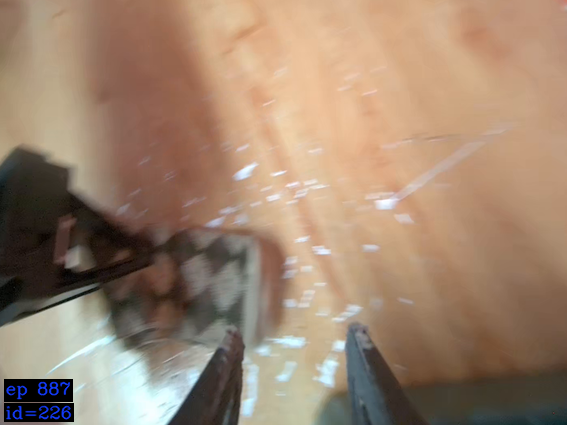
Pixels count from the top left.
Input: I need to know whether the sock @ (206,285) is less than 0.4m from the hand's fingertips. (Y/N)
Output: Y
